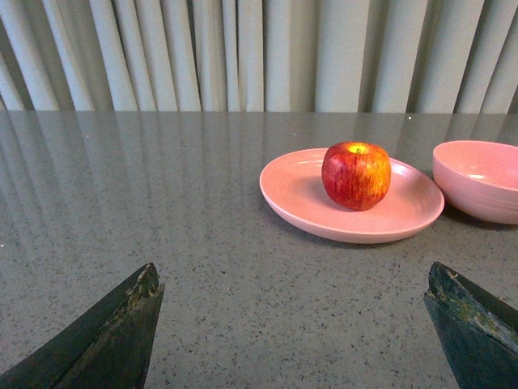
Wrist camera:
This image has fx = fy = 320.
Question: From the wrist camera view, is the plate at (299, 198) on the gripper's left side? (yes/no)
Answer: no

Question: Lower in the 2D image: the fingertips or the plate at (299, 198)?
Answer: The fingertips are lower in the 2D image.

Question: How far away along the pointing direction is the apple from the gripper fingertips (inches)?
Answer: Close to 8.0 in.

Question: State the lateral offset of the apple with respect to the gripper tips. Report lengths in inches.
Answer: My estimate is 3.3 in right.

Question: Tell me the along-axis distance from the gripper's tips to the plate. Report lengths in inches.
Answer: Close to 9.5 in.

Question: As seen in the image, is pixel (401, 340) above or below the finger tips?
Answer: Pixel (401, 340) appears below the finger tips in the image.

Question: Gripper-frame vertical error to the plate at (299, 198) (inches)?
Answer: Move 4.5 in down.

